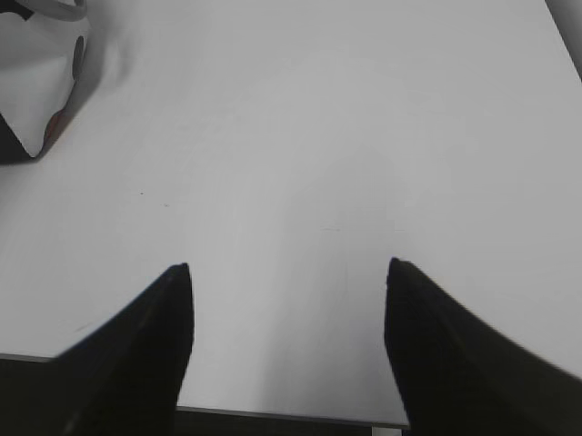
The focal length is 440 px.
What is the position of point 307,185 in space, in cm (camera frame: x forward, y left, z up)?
(42.1, -1.4, 1.5)

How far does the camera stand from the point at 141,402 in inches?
3.22

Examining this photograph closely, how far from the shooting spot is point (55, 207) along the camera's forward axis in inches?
16.02

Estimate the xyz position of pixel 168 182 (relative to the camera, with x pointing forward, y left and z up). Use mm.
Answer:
(424, 118, 19)

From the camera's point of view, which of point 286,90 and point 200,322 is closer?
point 200,322

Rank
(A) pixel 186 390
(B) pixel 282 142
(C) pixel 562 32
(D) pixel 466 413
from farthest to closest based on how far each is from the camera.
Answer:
(C) pixel 562 32
(B) pixel 282 142
(A) pixel 186 390
(D) pixel 466 413

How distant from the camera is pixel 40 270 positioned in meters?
0.37

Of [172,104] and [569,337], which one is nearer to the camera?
[569,337]

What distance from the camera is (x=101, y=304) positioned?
0.35 metres

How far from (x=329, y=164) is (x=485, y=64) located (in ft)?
0.79

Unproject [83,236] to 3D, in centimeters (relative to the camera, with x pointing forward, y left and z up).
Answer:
(38.9, 18.2, -3.0)

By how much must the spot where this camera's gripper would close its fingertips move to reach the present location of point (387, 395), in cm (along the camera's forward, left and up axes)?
(19.3, -6.7, -11.0)

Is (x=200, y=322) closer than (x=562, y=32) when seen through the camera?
Yes

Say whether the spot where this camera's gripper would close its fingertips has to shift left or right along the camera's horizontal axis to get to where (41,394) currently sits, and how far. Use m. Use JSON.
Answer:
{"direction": "left", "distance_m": 0.035}

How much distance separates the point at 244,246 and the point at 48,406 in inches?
12.66

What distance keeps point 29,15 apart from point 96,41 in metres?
0.17

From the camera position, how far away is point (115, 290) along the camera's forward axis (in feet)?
1.18

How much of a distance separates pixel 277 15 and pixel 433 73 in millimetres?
214

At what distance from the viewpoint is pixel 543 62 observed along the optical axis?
0.53 meters

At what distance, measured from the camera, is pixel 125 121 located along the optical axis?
471mm

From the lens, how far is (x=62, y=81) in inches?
17.30

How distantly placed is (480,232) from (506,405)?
0.35 m

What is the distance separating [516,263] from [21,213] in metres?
0.43

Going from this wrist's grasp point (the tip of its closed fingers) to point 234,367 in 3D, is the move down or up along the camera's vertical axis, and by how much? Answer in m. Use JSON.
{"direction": "down", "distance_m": 0.095}

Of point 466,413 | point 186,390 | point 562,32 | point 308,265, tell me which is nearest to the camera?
point 466,413

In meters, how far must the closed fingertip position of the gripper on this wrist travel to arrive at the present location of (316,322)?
0.23

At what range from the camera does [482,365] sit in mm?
73
